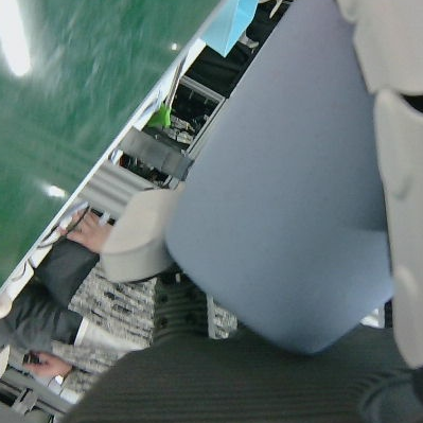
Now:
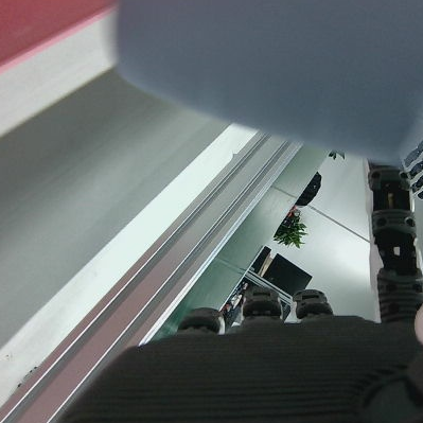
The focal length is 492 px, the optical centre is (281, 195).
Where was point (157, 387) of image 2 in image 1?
on the gripper
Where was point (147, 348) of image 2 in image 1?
on the gripper
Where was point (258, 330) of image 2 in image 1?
on the gripper
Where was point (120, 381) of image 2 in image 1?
on the gripper
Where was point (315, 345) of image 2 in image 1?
on the gripper
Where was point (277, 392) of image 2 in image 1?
on the gripper
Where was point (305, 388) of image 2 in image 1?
on the gripper
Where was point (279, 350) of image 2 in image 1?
on the gripper
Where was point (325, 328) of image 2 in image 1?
on the gripper
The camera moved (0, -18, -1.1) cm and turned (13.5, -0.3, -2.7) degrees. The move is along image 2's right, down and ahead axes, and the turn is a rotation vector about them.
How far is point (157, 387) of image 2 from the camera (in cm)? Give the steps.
Match in image 1: it moves with the camera, so can't triangulate
Estimated depth ≈ 7.9 cm
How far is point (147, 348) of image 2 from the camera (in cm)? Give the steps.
Match in image 1: it moves with the camera, so can't triangulate
Estimated depth ≈ 9.1 cm
